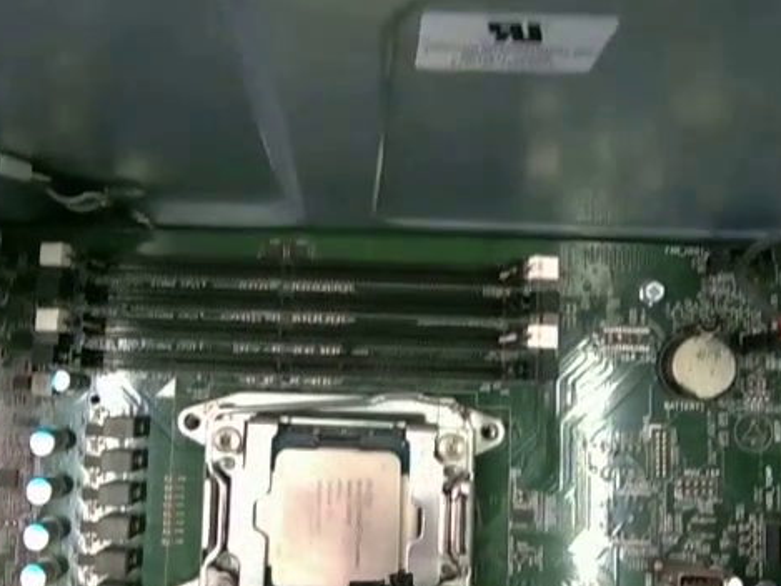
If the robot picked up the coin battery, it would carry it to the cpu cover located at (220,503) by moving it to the left in the frame.
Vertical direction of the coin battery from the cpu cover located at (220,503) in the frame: up
